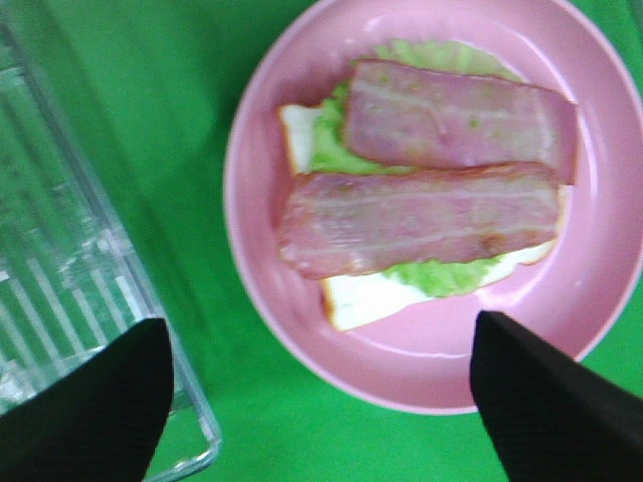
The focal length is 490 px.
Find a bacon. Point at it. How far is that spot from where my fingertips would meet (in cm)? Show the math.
Where the fingertips would meet: at (319, 349), depth: about 12.1 cm
Bacon: at (412, 115), depth: about 21.6 cm
Forward = object depth - fingertip depth = 21.6 - 12.1 = 9.5 cm
Right of the fingertips: about 4.0 cm
Down from the fingertips: about -7.6 cm
Total distance = sqrt(forward^2 + right^2 + down^2) = sqrt(9.5^2 + 4.0^2 + (-7.6)^2) = 12.8 cm
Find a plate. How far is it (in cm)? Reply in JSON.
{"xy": [405, 362], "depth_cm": 25.5}
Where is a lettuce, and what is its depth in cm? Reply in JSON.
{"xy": [440, 280], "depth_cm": 23.6}
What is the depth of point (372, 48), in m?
0.216
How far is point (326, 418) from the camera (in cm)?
26.2
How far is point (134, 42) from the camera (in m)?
0.219
